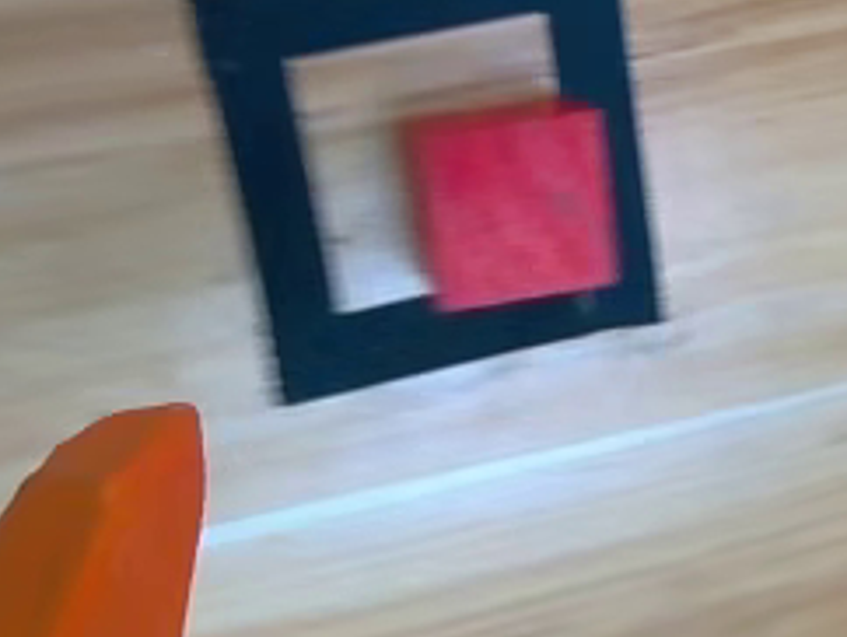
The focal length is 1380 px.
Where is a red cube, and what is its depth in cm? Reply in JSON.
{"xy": [512, 183], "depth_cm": 31.0}
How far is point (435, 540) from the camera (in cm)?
36.1
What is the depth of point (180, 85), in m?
0.321
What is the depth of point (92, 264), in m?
0.327
